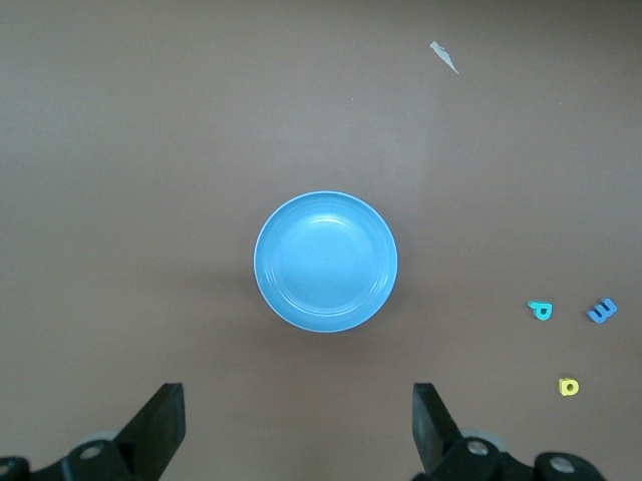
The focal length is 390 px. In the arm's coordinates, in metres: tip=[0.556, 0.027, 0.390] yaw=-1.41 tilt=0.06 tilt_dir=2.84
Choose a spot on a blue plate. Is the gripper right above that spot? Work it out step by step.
Blue plate: at (326, 250)
Spot straight below the gripper: (324, 249)
Error right in the image: about 0.003 m
Error up in the image: about 0.001 m
Image right, in the arm's axes = (cos(yaw), sin(yaw)) = (cos(-1.41), sin(-1.41)) = (0.160, -0.987)
Image up, in the arm's axes = (-sin(yaw), cos(yaw)) = (0.987, 0.160)
Move = error right * image right + error up * image up = 0.003 * (0.160, -0.987) + 0.001 * (0.987, 0.160) = (0.001, -0.003) m
New position = tip + move = (0.556, 0.027) + (0.001, -0.003) = (0.557, 0.024) m
Distance to move = sqrt(0.001^2 + (-0.003)^2) = 0.003 m
Lined up (within 0.02 m)? 0.003 < 0.02, so yes
